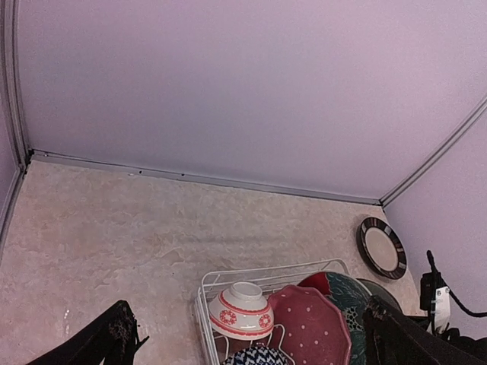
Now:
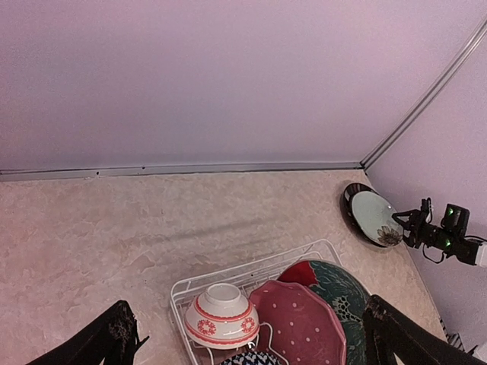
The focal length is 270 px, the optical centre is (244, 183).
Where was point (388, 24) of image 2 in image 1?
[416, 72]
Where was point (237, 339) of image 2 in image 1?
[254, 332]
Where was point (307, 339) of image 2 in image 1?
[316, 342]
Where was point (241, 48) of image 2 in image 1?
[288, 80]
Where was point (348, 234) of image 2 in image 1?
[360, 262]
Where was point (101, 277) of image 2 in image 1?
[133, 263]
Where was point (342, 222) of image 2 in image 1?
[356, 251]
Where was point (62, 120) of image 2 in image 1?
[120, 117]
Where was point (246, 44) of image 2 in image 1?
[293, 77]
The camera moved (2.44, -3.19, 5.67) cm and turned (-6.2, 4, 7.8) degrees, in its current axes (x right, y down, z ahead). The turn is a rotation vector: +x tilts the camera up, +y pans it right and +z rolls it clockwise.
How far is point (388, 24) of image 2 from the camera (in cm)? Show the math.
Same point in image 1: (416, 72)
Lens distortion: too large to triangulate
Depth ≈ 44.6 cm
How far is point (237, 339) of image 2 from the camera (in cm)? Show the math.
Same point in image 1: (254, 332)
Lens distortion: too large to triangulate
Depth ≈ 31.3 cm
